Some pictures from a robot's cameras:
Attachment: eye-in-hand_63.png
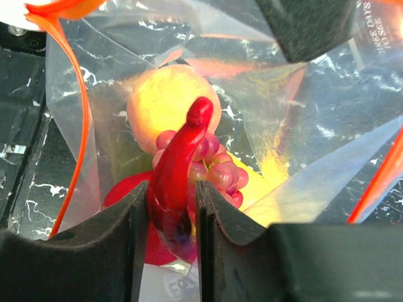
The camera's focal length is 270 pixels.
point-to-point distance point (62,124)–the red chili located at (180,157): 21.8cm
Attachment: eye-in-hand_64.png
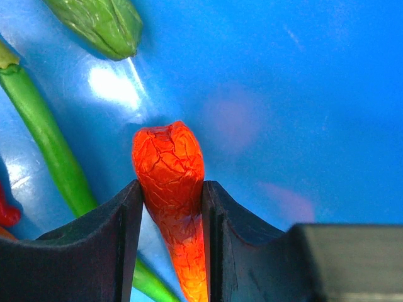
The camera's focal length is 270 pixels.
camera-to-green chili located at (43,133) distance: 11.3cm
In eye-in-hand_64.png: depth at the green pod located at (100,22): 10.0cm
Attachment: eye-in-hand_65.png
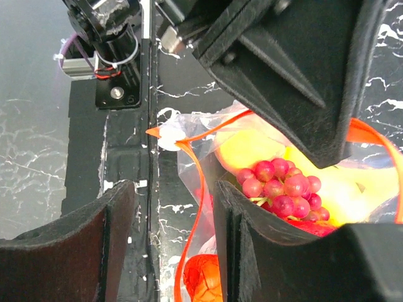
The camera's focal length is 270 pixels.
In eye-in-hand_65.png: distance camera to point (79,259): 6.9cm
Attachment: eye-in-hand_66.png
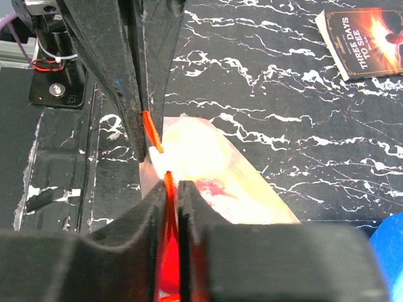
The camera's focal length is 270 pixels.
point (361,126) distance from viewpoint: 48.1cm
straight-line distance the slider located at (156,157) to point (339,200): 37.4cm
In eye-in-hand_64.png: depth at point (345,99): 16.7cm
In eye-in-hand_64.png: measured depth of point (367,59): 16.2cm
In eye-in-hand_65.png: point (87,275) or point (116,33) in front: Point (87,275)
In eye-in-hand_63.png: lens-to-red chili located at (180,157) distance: 12.1cm
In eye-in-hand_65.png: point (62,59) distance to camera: 43.6cm
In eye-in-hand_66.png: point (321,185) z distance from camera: 41.9cm
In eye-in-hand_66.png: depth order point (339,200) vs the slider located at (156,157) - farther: Point (339,200)
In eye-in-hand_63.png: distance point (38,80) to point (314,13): 31.4cm
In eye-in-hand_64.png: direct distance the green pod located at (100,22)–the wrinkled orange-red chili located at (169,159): 6.1cm
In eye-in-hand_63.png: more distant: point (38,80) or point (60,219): Point (38,80)
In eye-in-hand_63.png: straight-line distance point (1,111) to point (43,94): 4.5cm
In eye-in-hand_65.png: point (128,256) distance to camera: 34.0cm
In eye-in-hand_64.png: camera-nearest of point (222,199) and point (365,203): Point (222,199)
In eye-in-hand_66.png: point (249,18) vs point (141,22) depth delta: 40.7cm
